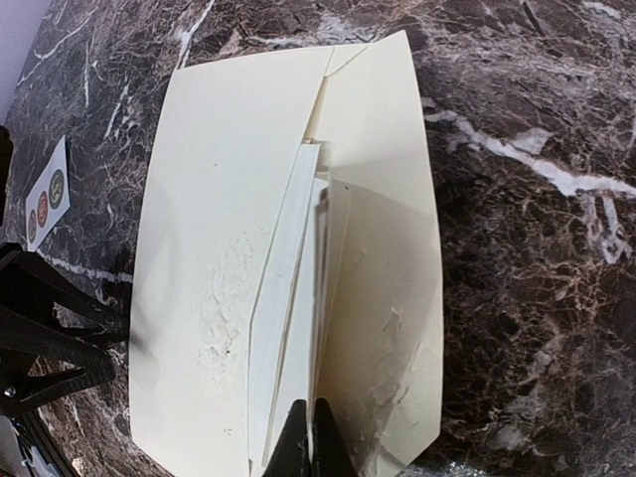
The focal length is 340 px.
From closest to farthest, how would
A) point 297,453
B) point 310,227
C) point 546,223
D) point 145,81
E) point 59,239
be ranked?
point 297,453 < point 546,223 < point 310,227 < point 145,81 < point 59,239

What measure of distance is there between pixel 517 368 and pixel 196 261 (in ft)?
0.427

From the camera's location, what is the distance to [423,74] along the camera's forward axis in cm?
10.5

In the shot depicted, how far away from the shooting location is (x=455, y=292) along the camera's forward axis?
98 millimetres

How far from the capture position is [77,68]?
234 mm

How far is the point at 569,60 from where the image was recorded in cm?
8.1

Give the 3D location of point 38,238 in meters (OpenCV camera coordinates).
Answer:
(-0.245, -0.001, 0.242)

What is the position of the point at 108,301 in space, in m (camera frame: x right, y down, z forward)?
(-0.120, 0.037, 0.178)

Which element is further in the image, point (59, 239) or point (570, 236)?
point (59, 239)

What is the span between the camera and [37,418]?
0.260 m

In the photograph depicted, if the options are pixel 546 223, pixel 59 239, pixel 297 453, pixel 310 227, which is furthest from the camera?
pixel 59 239

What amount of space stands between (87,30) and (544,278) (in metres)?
0.386

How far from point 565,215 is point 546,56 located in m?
0.055

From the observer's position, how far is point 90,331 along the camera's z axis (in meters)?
0.162

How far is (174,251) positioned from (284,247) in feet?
0.198

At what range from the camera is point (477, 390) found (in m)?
0.092

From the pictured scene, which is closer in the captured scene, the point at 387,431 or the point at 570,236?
the point at 570,236

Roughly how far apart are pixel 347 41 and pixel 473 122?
0.059 meters

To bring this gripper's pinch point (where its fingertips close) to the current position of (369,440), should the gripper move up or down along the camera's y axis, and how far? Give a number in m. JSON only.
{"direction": "down", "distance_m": 0.019}

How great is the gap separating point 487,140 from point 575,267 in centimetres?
4.9

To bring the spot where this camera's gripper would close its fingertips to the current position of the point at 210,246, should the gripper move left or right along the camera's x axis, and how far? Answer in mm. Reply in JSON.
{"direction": "left", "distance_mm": 42}

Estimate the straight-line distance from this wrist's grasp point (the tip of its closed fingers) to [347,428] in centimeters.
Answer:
2.5

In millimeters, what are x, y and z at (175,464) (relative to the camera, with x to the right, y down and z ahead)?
(-73, 124, 149)

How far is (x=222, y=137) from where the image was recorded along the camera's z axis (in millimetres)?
141

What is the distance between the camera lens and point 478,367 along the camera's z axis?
0.304 ft

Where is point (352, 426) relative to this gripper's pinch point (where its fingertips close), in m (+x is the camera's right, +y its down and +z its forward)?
(0.015, 0.014, 0.014)

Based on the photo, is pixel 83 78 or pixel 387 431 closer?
pixel 387 431
